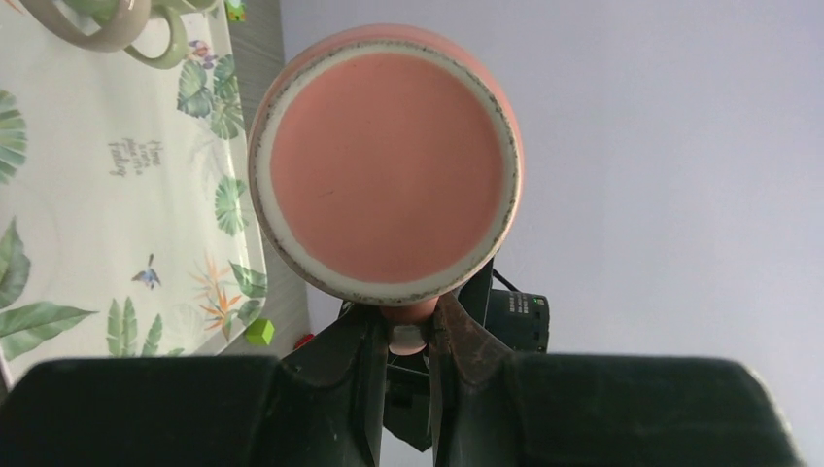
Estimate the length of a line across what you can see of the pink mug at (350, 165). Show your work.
Real size ≈ 5.8 cm
Endpoints: (249, 165), (522, 165)
Size in the image = 522 - 249 = 273 px
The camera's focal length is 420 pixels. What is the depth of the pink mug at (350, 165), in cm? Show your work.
Distance = focal length × real size / size in the image = 420 × 5.8 / 273 = 8.9 cm
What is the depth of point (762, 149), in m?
0.60
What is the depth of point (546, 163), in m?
0.65
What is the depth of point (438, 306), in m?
0.11
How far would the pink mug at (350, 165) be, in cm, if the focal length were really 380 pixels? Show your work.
Distance = focal length × real size / size in the image = 380 × 5.8 / 273 = 8.1 cm
